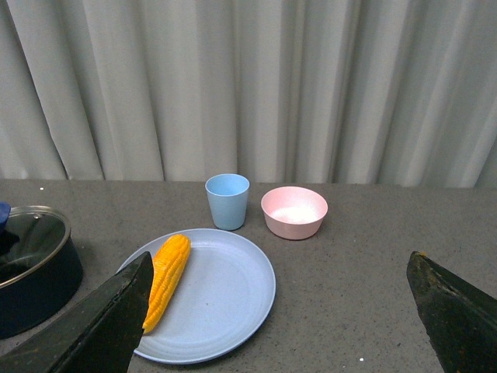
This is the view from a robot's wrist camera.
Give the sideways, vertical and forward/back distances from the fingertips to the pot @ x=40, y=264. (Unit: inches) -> 10.2 inches to the left, 7.6 inches down, 7.8 inches forward
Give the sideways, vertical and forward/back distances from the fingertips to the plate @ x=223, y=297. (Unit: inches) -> 1.7 inches to the left, 10.8 inches down, 8.7 inches forward
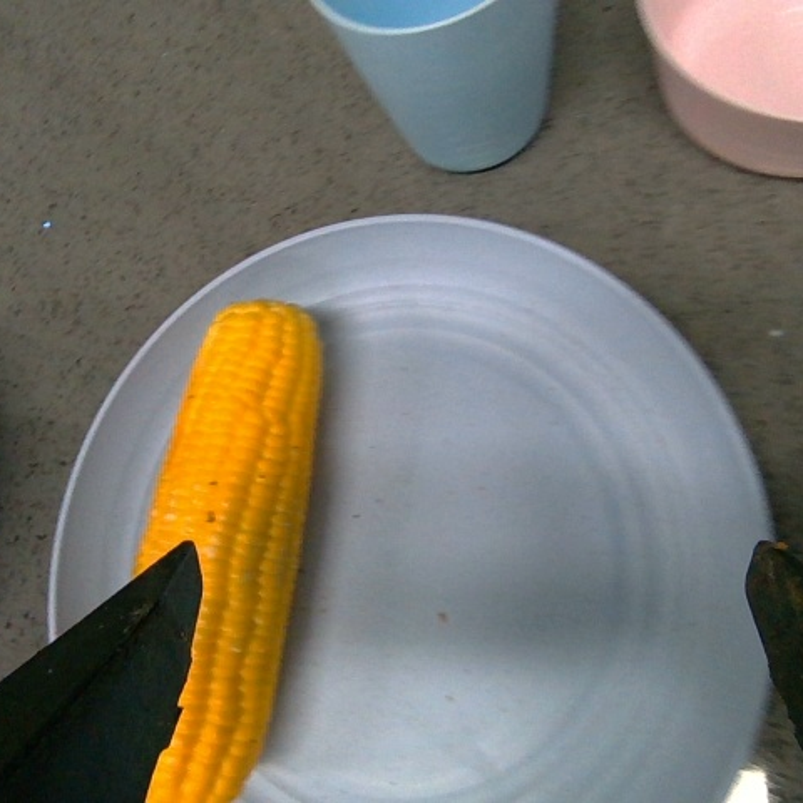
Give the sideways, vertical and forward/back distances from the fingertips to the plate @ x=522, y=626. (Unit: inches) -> 1.1 inches to the right, 3.5 inches down, 2.6 inches forward
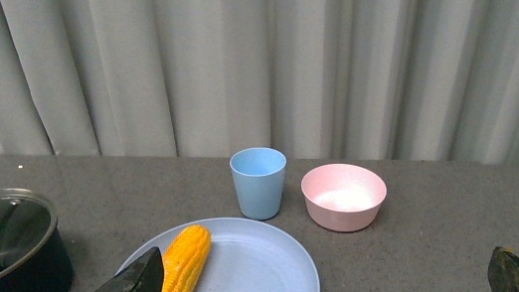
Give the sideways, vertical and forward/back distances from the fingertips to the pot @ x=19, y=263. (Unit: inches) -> 10.2 inches to the left, 7.6 inches down, 7.8 inches forward
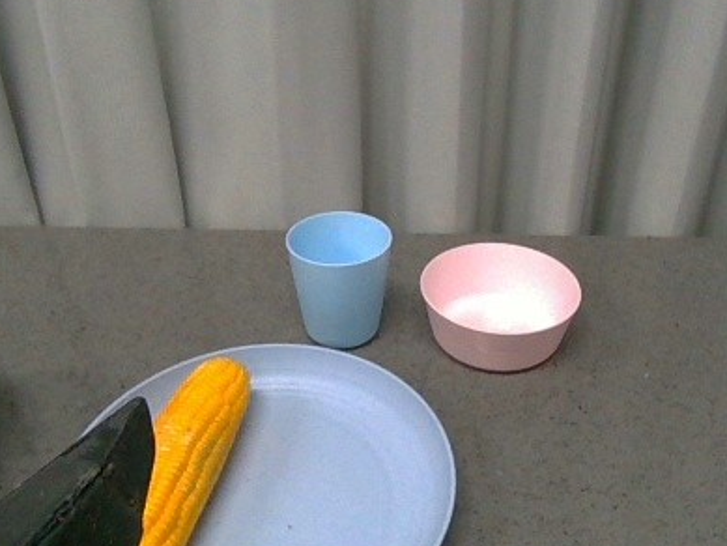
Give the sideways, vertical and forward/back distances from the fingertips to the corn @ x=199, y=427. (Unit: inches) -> 4.5 inches to the left, 9.0 inches down, 9.4 inches forward
